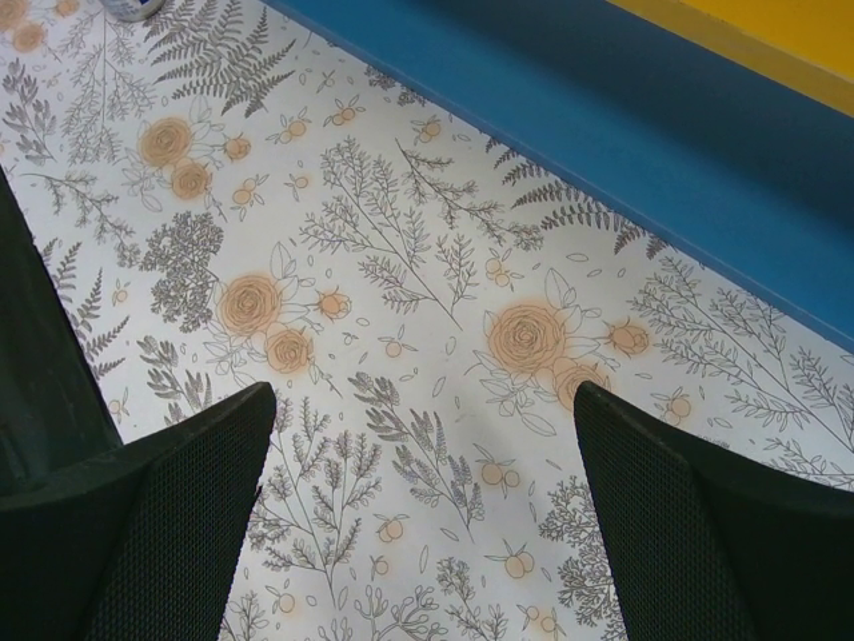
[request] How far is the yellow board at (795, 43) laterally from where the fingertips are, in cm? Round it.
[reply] 12 right
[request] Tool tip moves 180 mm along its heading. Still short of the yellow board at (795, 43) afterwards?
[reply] No
